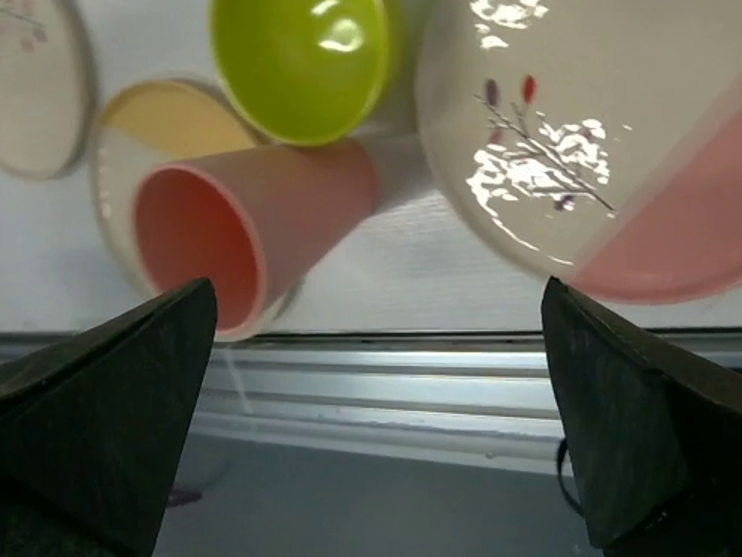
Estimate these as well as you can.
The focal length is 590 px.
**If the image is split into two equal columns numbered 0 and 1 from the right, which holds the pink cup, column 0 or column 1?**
column 1

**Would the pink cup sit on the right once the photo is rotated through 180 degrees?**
yes

